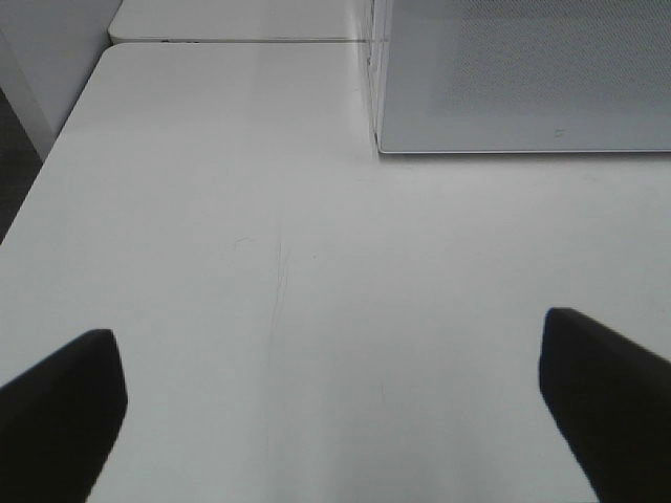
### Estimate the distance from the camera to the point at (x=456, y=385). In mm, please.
382

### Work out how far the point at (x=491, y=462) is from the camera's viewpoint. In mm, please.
346

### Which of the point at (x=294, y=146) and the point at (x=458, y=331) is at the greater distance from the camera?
point at (x=294, y=146)

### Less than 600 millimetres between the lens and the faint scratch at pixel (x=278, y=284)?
Yes.

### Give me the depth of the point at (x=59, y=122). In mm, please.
578

